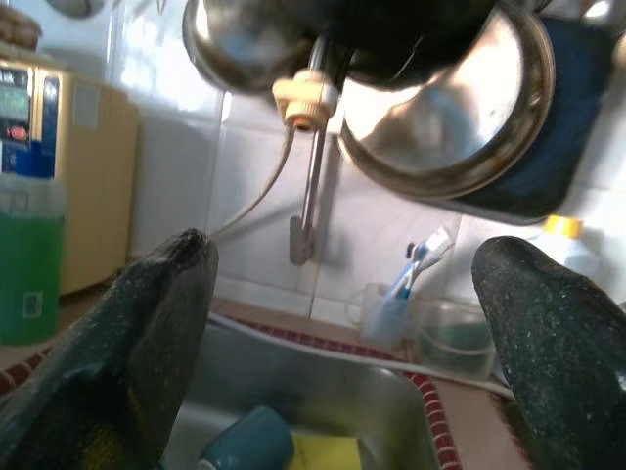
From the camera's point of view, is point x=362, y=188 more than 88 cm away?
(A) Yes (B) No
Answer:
B
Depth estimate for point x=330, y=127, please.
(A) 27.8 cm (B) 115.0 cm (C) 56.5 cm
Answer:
C
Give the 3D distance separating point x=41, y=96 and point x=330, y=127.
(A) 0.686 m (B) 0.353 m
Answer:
B
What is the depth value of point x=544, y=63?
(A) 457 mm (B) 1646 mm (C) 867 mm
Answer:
A
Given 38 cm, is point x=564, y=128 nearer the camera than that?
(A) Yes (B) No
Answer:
B
